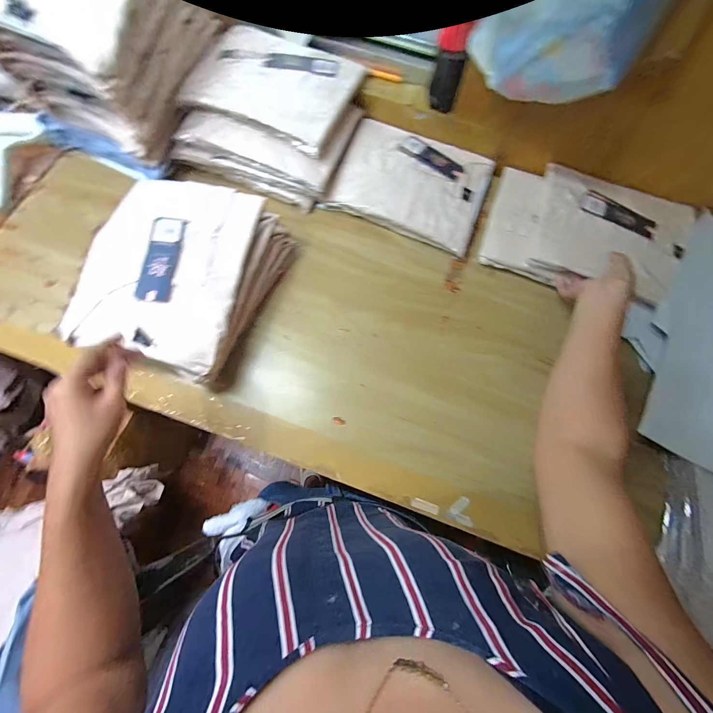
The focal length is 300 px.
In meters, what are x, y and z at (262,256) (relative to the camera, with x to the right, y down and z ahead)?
(-0.138, -0.147, 0.442)

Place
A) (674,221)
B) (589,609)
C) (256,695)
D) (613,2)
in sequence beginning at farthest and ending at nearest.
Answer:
1. (674,221)
2. (613,2)
3. (589,609)
4. (256,695)

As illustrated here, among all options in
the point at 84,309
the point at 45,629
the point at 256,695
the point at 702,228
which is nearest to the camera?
the point at 256,695

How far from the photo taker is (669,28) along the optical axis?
416 mm

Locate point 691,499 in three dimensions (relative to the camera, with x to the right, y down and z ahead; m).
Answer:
(0.428, 0.183, 0.385)

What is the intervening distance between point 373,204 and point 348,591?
528mm

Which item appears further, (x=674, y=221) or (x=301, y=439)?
(x=674, y=221)

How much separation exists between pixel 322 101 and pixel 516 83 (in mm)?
289

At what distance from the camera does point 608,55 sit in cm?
31.4

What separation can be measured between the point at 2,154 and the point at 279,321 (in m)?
0.567

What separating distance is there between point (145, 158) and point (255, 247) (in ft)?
0.877

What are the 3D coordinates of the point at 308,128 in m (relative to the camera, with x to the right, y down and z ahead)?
(-0.075, -0.360, 0.474)

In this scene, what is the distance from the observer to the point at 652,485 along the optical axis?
0.407 meters

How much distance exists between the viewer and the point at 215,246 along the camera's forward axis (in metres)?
0.413

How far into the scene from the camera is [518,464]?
1.404ft

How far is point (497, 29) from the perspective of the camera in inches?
14.37

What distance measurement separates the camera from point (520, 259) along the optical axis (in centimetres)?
47.9

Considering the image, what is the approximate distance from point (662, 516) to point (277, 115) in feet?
2.601

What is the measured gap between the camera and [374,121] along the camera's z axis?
1.824 ft

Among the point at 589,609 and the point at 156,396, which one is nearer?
the point at 589,609

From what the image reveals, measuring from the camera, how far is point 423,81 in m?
0.515

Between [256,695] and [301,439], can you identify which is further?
[301,439]

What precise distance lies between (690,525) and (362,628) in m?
0.470
